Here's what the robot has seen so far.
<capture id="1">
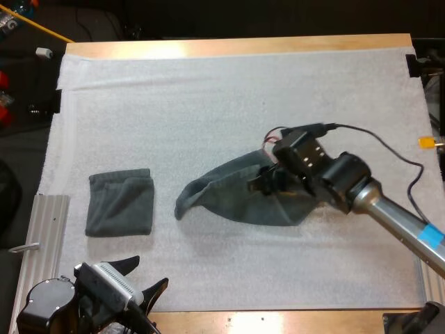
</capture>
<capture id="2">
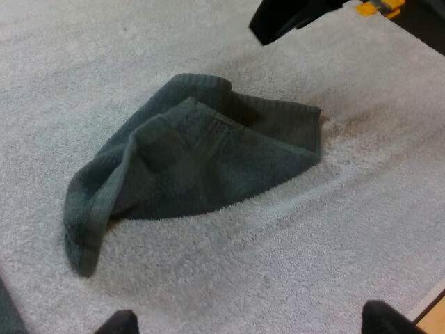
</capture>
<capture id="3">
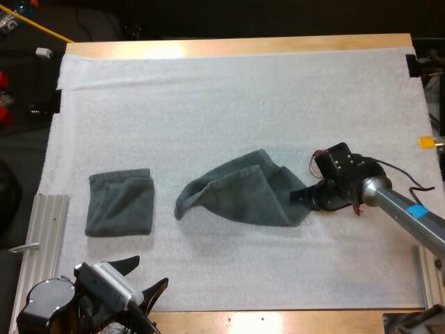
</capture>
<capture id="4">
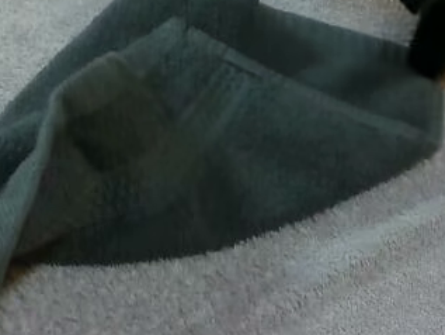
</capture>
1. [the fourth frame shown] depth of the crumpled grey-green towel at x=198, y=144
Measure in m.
0.418 m
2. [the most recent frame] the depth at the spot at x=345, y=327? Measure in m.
0.370 m
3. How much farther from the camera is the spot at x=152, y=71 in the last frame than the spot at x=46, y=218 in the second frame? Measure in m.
0.073 m
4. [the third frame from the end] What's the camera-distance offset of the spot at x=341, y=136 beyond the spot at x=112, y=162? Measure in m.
0.087 m
